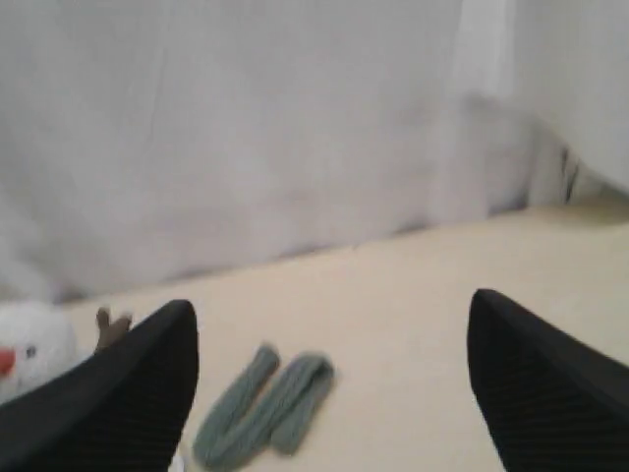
- pixel of the scarf: x=262, y=409
- more distant of pixel x=192, y=99 / pixel x=435, y=398: pixel x=192, y=99
- snowman (x, y): x=29, y=360
- depth reading for pixel x=271, y=364: 59cm
